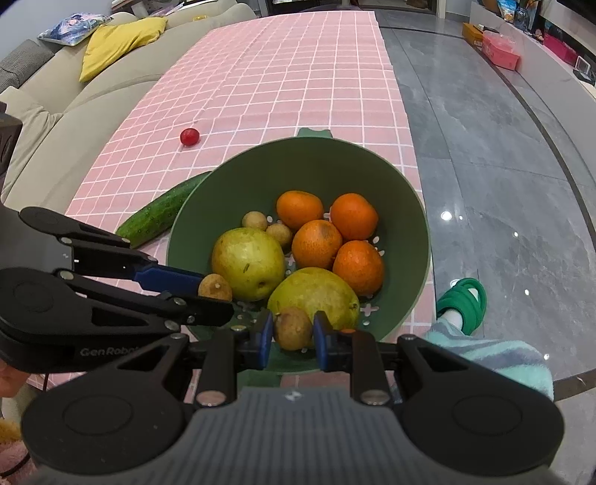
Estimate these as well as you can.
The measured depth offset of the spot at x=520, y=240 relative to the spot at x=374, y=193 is 41.1 cm.
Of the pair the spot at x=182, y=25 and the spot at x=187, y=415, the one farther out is the spot at x=182, y=25.
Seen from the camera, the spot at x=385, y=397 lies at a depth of 5.6 cm.
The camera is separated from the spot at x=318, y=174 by 25.8 cm.
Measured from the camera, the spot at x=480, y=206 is 72.2 cm away.
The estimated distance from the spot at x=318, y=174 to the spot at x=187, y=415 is 23.8 cm.
